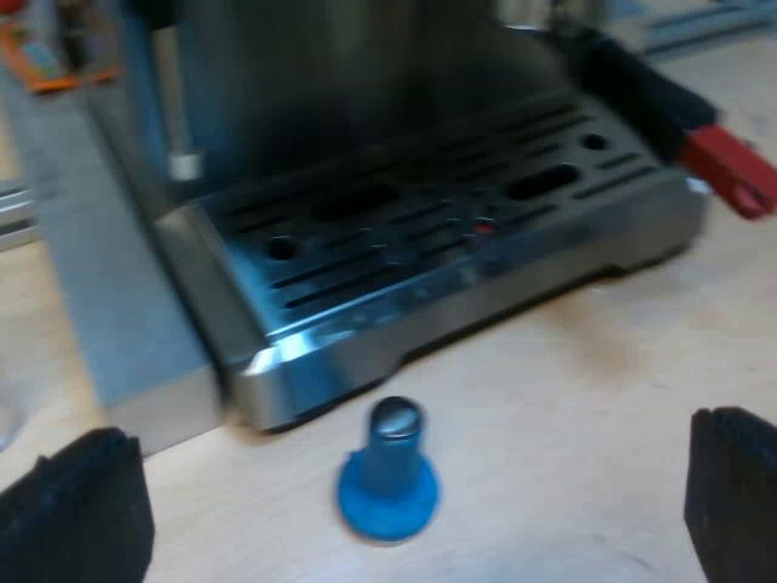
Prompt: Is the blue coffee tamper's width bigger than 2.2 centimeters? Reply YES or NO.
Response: YES

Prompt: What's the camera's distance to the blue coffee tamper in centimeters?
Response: approximately 33.5 centimeters

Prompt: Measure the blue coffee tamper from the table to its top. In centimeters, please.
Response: approximately 7.0 centimeters

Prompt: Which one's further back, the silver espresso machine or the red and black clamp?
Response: the silver espresso machine

